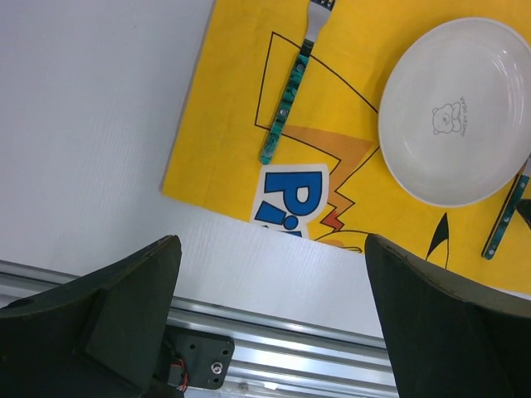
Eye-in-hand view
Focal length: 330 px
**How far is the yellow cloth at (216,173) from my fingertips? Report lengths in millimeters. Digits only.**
207

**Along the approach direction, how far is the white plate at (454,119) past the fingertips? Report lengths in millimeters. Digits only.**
228

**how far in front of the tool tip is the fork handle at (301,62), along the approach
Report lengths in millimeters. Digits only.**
231

